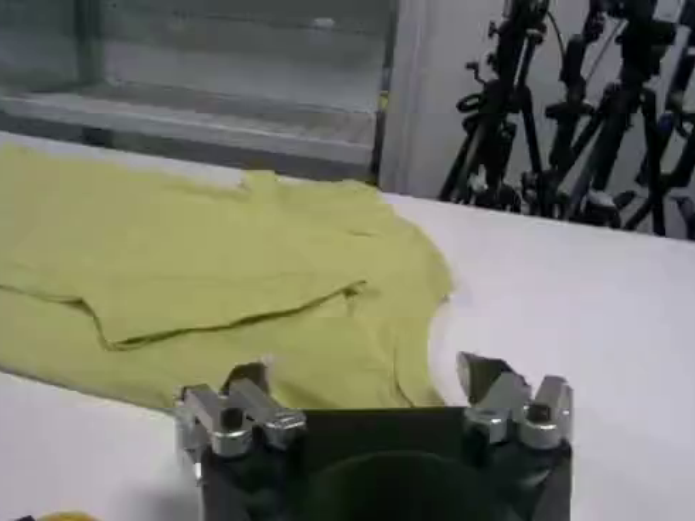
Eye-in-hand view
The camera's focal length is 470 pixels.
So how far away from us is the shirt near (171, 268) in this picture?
Around 35.2 centimeters
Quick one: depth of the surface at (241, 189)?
Around 51.5 centimeters
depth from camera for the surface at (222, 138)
Around 104.8 centimeters
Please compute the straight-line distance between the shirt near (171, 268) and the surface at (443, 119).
Around 119.1 centimeters
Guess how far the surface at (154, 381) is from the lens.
Around 24.3 centimeters
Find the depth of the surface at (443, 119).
Around 138.5 centimeters
